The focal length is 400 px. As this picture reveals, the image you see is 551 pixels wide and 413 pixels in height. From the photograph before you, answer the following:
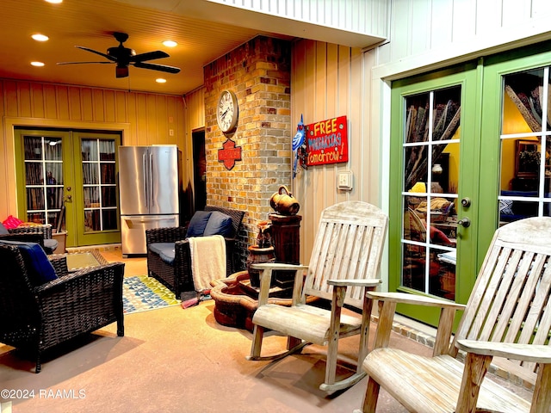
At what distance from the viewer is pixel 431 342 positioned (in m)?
2.70

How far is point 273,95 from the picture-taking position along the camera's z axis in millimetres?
4285

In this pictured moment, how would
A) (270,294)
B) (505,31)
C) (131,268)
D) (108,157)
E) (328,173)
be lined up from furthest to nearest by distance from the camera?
(108,157) > (131,268) > (328,173) > (270,294) > (505,31)

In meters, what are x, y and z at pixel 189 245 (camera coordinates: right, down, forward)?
(-0.85, 0.39, 3.97)

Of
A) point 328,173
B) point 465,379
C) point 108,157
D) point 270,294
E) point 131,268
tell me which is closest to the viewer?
point 465,379

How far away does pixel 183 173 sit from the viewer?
734 centimetres

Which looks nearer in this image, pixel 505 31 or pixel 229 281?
pixel 505 31

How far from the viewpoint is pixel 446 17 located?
2654 millimetres

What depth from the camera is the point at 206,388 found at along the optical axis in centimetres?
226

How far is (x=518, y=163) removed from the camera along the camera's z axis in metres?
2.38

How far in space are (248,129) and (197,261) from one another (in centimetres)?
154

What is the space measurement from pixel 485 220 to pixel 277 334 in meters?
1.65

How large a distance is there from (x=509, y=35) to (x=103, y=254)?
6.11m

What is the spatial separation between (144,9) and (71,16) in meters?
0.74

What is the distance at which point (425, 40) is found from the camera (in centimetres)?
279

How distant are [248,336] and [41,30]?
12.0 ft

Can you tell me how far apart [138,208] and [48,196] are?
1704 mm

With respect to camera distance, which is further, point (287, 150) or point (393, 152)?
point (287, 150)

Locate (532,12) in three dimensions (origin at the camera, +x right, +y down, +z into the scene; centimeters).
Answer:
(140, -106, 219)

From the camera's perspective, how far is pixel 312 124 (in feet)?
13.2

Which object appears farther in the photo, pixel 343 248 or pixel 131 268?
pixel 131 268

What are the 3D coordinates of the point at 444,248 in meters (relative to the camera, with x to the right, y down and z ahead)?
(1.20, 0.30, 2.85)

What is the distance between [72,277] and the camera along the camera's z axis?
8.54 feet
